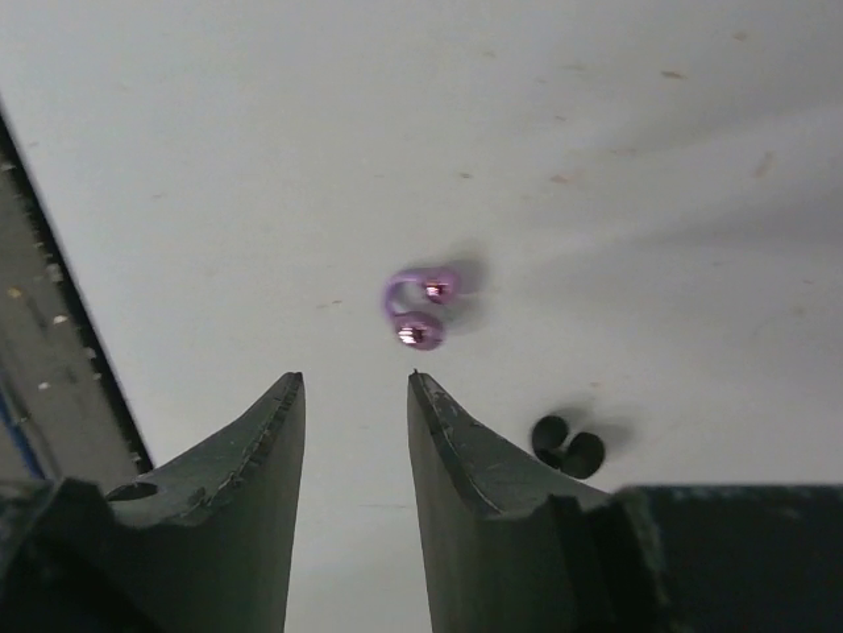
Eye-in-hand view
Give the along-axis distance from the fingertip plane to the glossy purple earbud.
roughly 0.041m
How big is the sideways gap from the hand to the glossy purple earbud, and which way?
0.022m to the right
